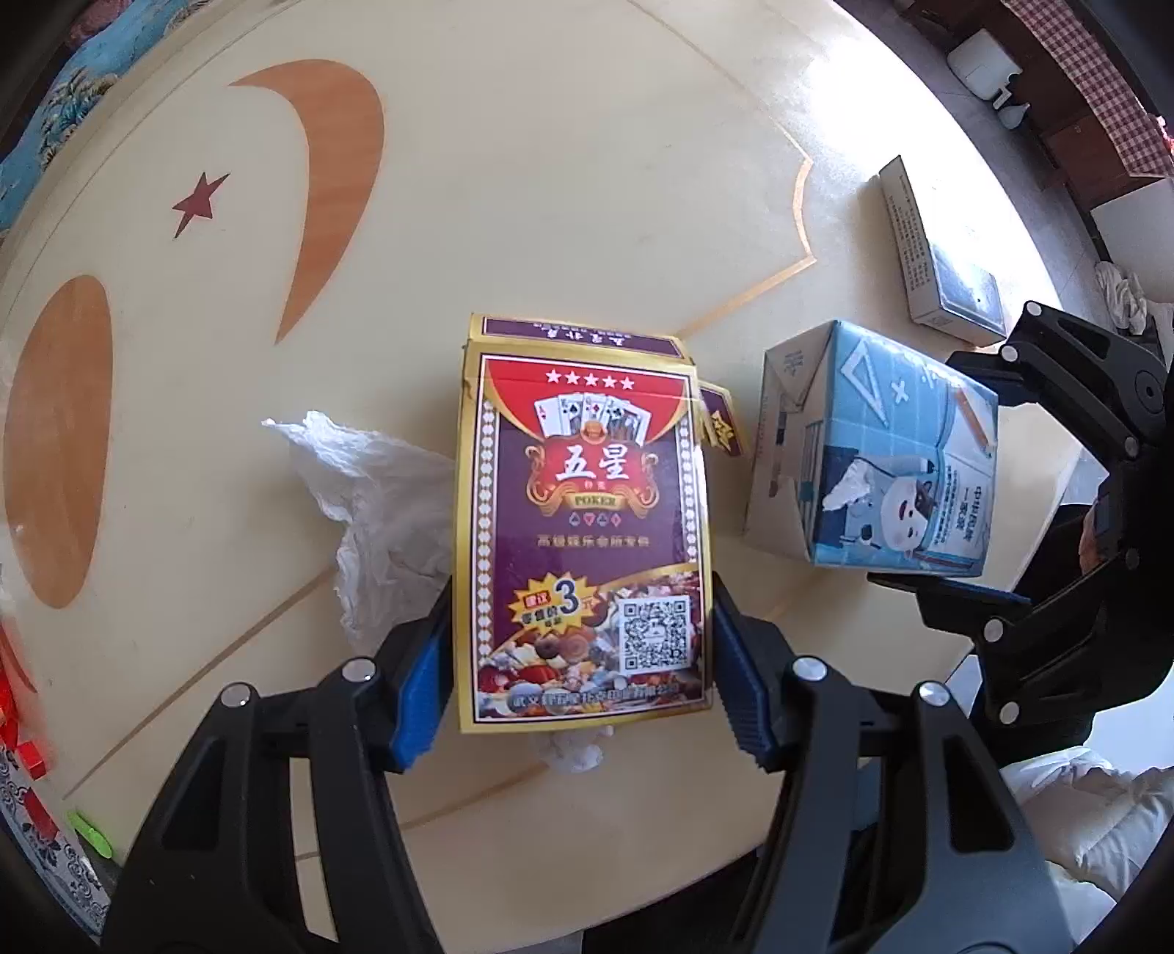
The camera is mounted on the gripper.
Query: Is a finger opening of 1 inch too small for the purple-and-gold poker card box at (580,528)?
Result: Yes.
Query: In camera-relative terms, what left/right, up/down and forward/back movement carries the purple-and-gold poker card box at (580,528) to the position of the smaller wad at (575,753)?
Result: Left by 0.1 inches, down by 2.8 inches and forward by 0.7 inches.
